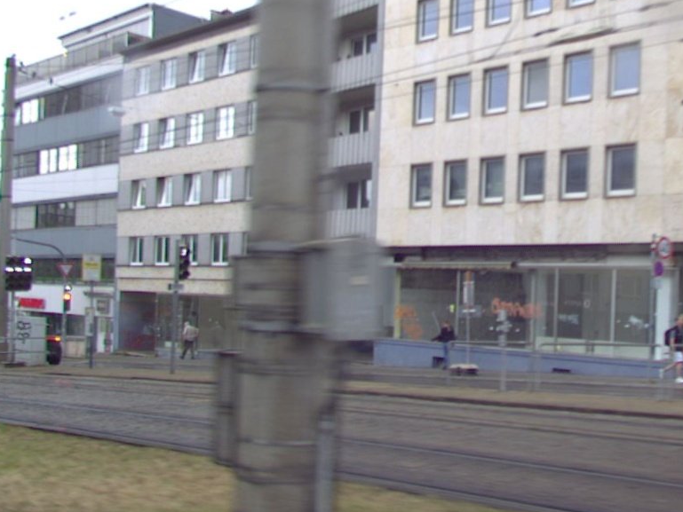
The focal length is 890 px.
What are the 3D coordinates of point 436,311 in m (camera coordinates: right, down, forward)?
(3.61, 2.05, 33.12)

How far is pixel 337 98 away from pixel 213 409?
10004mm

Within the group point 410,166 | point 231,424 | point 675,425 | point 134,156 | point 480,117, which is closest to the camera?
point 675,425

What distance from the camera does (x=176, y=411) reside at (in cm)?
1404

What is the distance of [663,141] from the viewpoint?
75.4ft

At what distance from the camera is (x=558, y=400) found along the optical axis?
14.4m

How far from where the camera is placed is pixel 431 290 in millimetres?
32938

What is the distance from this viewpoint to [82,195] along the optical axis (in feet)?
165

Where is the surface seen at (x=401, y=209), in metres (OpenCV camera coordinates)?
(2.10, -1.55, 30.47)

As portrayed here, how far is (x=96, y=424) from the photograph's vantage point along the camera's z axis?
39.4 ft

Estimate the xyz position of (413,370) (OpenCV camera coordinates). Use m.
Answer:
(2.54, 3.89, 30.66)

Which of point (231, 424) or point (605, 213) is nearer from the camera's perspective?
point (231, 424)

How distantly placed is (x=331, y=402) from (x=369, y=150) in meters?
17.7

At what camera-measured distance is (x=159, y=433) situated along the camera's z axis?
1093 centimetres

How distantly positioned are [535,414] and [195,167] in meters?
31.2

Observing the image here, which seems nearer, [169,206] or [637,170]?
[637,170]

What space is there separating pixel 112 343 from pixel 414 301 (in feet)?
67.7

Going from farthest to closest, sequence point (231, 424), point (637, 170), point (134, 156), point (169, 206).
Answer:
1. point (134, 156)
2. point (169, 206)
3. point (637, 170)
4. point (231, 424)

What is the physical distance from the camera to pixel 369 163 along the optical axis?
31.8 m

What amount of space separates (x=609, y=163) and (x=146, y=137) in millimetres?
27076

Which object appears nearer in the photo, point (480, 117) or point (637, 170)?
point (637, 170)

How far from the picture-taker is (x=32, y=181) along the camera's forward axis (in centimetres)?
5526

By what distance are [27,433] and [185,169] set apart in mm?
32764
